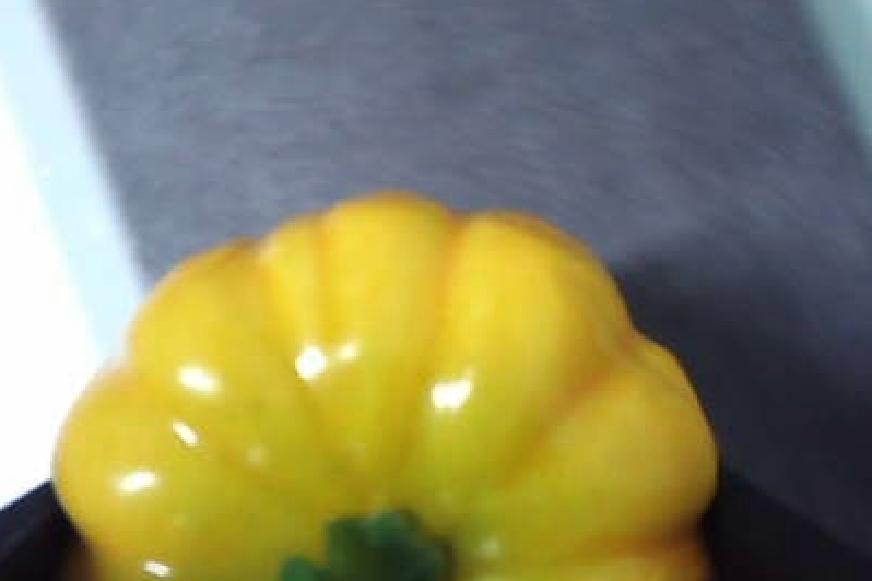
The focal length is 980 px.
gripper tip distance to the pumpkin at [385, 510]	1.9 cm
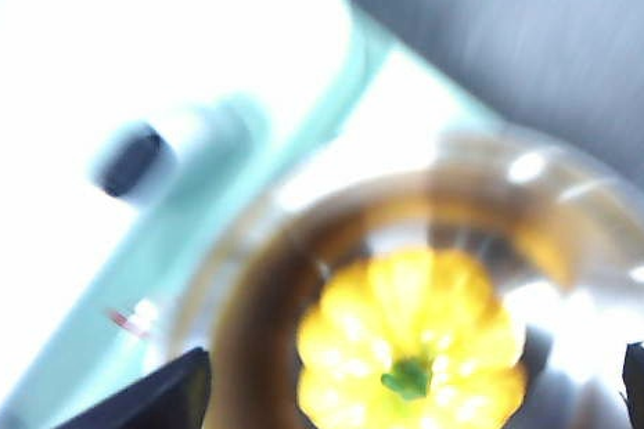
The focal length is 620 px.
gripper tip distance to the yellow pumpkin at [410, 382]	8.0 cm
